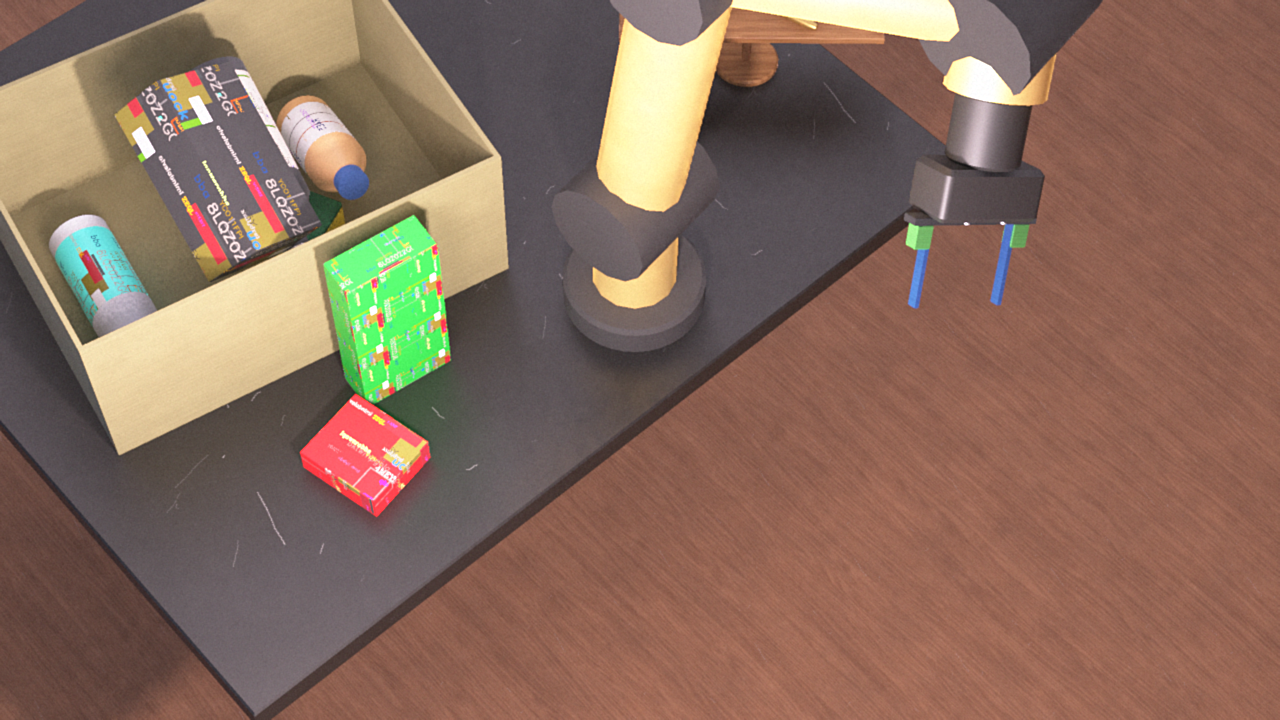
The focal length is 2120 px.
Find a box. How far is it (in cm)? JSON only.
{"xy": [217, 169], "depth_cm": 182.3}
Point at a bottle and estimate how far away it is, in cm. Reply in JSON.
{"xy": [323, 147], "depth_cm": 197.7}
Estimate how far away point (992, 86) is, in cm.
156.7
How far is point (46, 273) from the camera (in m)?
2.002
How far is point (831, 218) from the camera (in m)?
2.053
